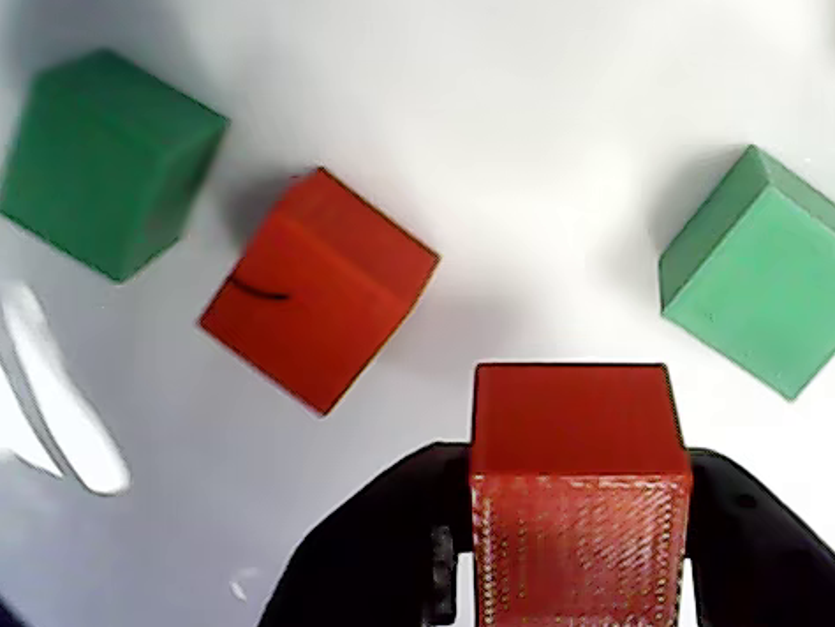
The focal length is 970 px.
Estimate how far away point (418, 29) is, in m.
0.123
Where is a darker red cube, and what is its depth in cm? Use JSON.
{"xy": [328, 277], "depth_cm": 11.9}
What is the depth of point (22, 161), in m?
0.111
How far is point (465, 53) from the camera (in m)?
0.124
